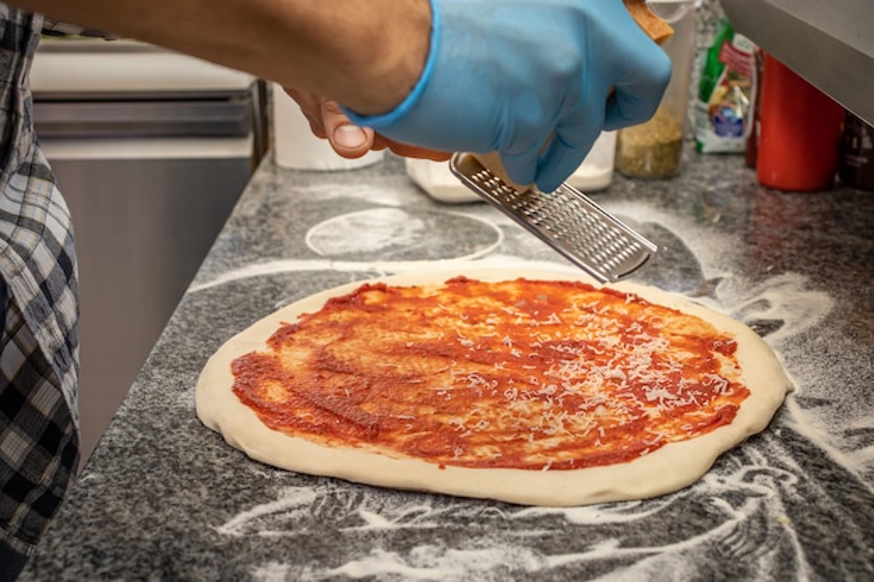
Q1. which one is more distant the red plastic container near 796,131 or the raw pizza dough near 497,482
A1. The red plastic container.

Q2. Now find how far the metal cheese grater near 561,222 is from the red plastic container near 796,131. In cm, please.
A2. 47.9 centimetres.

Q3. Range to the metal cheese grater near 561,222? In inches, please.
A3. 45.0 inches.

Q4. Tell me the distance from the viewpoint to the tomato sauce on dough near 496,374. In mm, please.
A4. 1148 millimetres.

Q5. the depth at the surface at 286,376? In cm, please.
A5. 114.8 centimetres.

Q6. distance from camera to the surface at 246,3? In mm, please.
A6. 851 millimetres.

